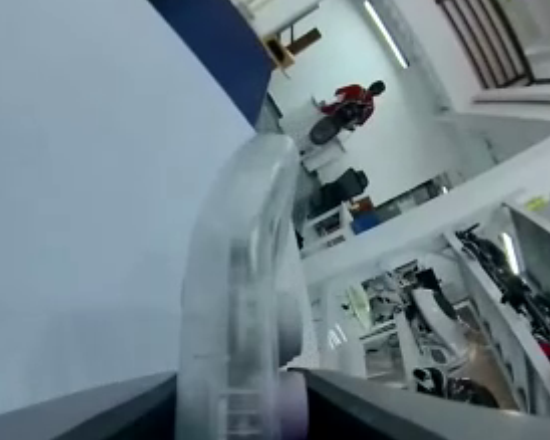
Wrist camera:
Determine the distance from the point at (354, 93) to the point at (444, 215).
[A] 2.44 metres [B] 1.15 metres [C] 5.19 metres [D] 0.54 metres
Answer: [A] 2.44 metres
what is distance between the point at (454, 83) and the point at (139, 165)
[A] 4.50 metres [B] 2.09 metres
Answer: [A] 4.50 metres
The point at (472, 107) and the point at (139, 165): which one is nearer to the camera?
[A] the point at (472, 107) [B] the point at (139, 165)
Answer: [B] the point at (139, 165)
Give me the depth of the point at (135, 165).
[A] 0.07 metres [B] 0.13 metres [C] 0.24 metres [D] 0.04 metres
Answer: [C] 0.24 metres
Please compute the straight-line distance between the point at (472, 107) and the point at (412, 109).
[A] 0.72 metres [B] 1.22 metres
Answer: [B] 1.22 metres
